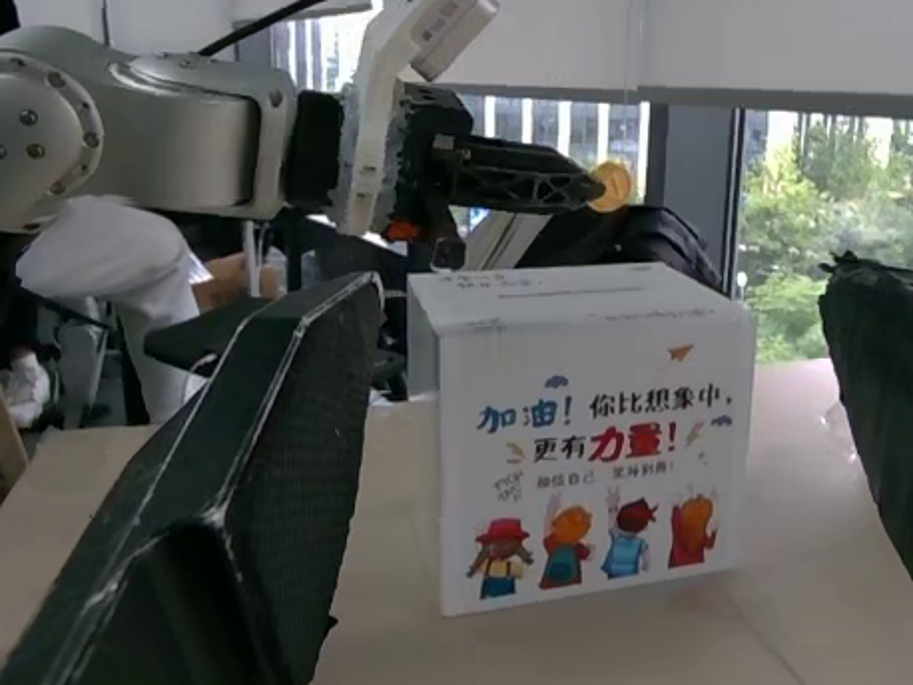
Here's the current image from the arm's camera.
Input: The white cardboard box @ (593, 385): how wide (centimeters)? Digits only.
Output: 16.0
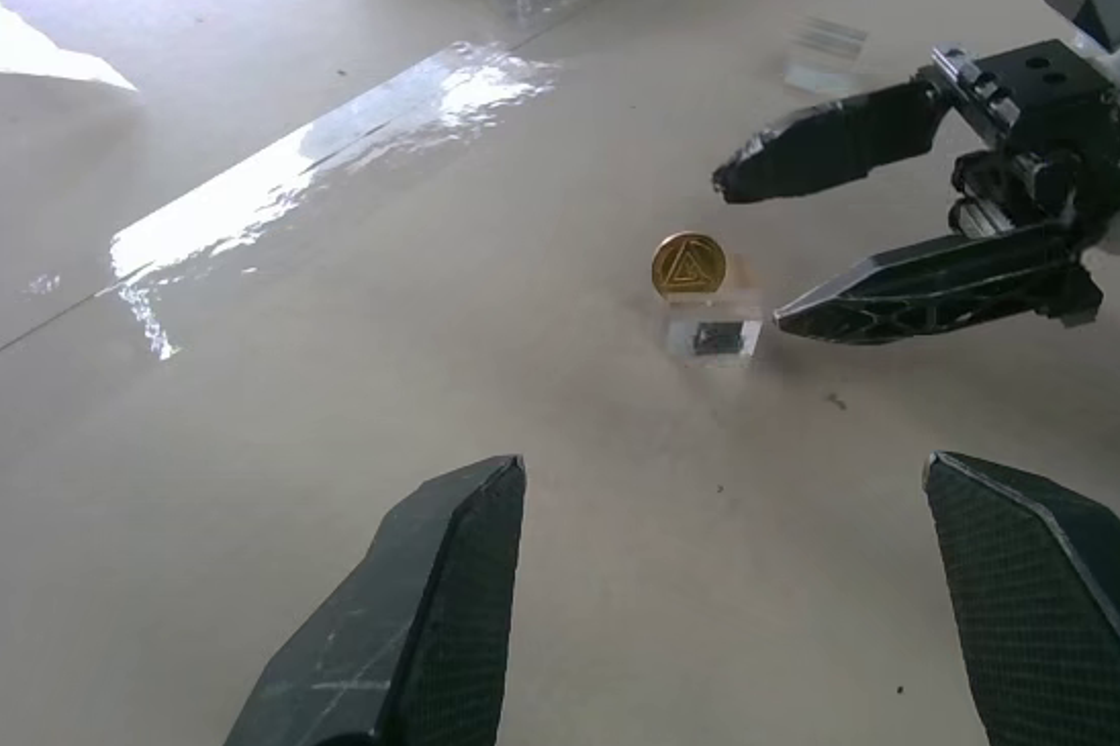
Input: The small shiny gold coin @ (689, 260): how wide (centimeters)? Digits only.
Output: 2.4
